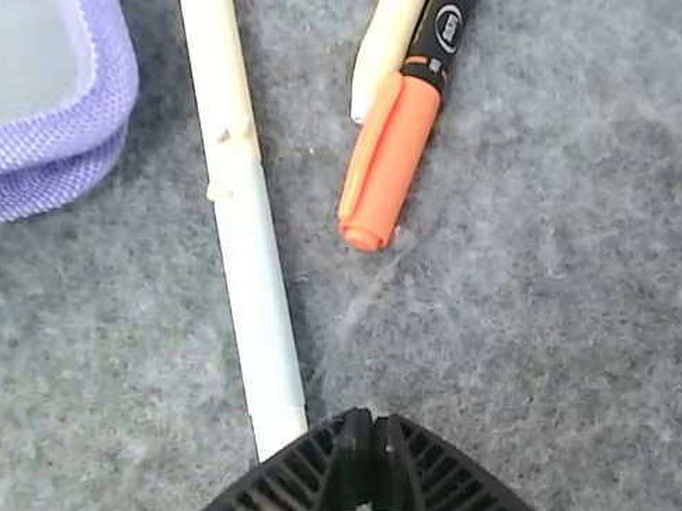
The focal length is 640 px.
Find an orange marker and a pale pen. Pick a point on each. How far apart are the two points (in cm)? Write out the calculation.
Orange marker: pixel (404, 129), depth ≈ 14.1 cm
Pale pen: pixel (244, 228), depth ≈ 13.8 cm
Gap across the image ≈ 4.1 cm
Depth gap = 14.1 - 13.8 = 0.3 cm
Distance = √(gap across the image² + depth gap²) = √(4.1² + 0.3²) = 4.1 cm
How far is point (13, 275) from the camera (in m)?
0.144
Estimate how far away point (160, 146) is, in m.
0.150
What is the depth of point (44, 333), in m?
0.143
